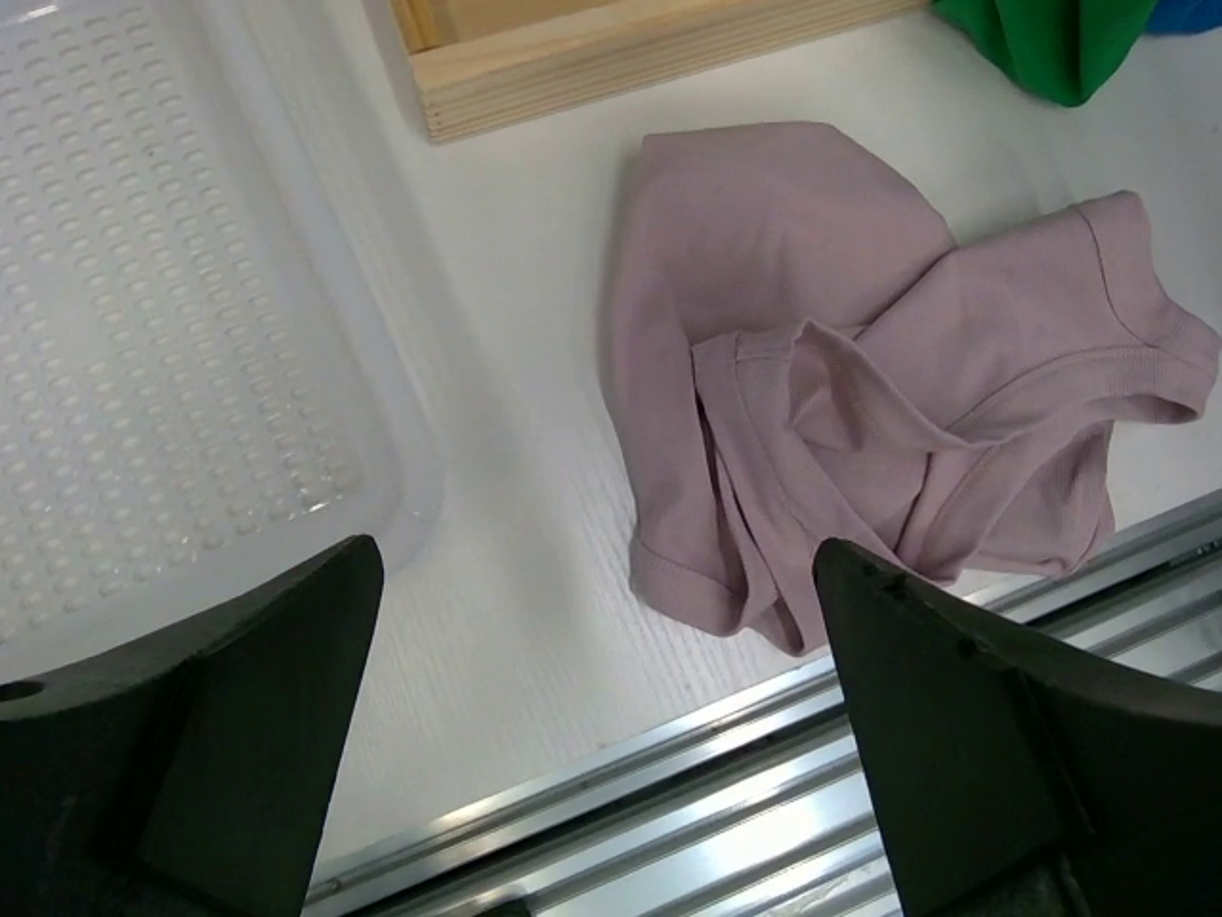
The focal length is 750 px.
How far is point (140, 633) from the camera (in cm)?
32.8
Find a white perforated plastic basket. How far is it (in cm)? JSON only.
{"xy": [210, 411], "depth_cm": 33.9}
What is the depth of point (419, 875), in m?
0.34
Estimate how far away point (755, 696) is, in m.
0.36
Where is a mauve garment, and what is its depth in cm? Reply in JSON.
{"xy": [833, 371], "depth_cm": 33.4}
